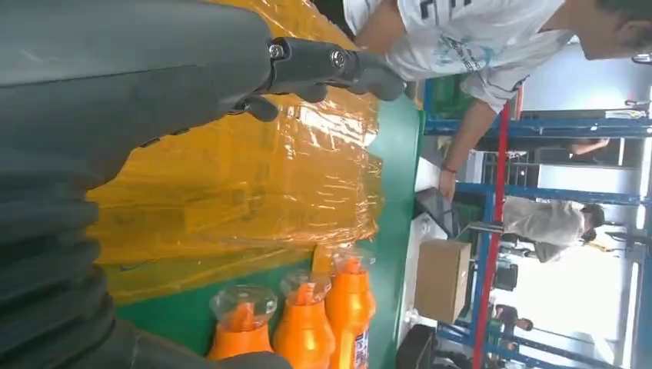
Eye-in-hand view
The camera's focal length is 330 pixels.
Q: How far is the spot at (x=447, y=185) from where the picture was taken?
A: 113 cm
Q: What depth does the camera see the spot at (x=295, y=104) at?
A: 40 cm
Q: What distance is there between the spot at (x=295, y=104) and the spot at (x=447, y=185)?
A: 86 cm
